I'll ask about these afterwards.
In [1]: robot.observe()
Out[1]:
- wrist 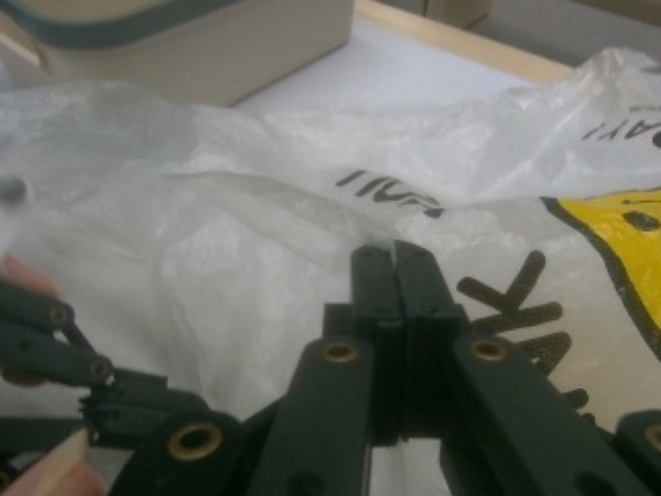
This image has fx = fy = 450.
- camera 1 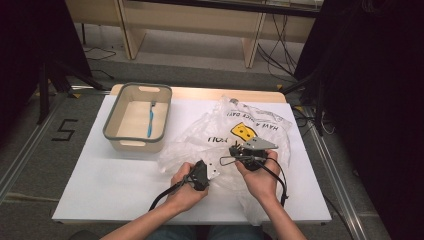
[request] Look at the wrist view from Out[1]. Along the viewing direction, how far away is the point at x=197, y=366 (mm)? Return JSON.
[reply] {"answer_mm": 209}
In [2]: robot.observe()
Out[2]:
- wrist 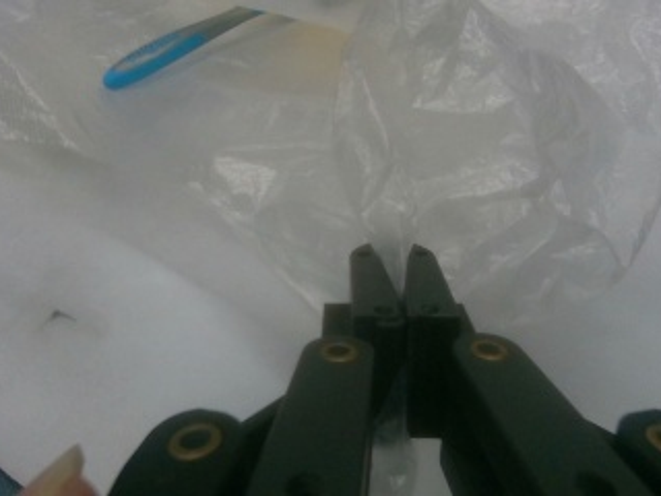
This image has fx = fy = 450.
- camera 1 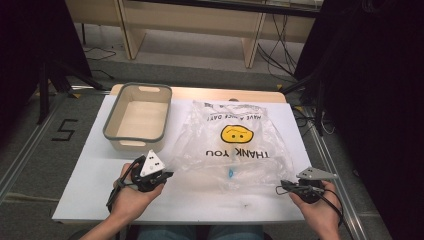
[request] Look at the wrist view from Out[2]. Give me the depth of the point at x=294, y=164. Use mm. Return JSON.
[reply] {"answer_mm": 193}
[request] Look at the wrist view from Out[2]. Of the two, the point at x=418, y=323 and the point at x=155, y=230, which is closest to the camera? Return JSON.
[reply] {"answer": "point at x=418, y=323"}
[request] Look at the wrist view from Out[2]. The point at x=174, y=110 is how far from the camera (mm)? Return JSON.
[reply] {"answer_mm": 216}
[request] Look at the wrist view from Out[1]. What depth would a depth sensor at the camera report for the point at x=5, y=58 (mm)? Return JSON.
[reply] {"answer_mm": 332}
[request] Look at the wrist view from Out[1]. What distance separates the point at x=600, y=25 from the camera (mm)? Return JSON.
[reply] {"answer_mm": 2037}
